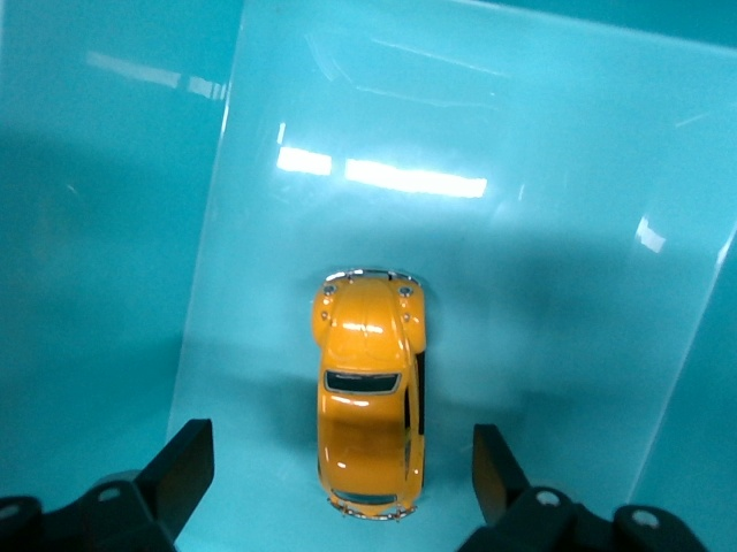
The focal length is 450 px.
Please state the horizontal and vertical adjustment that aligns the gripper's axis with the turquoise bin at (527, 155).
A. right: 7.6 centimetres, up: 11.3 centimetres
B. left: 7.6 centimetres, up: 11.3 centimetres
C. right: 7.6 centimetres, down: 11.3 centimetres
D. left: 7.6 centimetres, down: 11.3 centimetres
A
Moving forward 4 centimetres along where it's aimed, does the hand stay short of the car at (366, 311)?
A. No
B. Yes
A
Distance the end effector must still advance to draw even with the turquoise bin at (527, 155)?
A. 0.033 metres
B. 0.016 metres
A
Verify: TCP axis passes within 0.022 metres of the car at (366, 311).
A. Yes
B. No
B
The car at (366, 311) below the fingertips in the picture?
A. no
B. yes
A
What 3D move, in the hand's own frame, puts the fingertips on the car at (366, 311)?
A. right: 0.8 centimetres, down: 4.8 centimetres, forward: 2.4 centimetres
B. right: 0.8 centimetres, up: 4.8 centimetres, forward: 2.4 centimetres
B
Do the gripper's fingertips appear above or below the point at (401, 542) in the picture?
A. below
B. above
B
